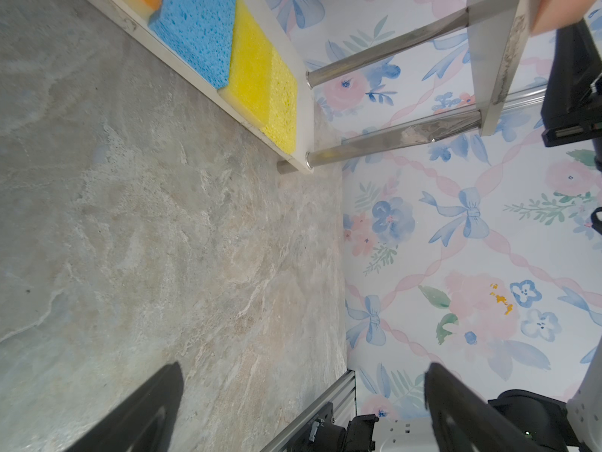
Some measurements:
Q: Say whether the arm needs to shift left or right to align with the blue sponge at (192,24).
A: Left
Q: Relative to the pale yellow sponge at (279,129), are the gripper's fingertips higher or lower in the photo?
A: Lower
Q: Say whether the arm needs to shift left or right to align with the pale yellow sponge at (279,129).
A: Left
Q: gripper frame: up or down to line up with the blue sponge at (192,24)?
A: Up
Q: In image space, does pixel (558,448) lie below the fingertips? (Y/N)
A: Y
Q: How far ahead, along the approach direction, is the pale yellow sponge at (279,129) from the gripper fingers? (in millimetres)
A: 321 mm
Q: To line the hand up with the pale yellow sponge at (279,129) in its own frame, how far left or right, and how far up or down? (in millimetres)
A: Left: 28 mm; up: 49 mm
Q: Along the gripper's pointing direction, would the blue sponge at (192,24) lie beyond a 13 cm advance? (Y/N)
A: Y
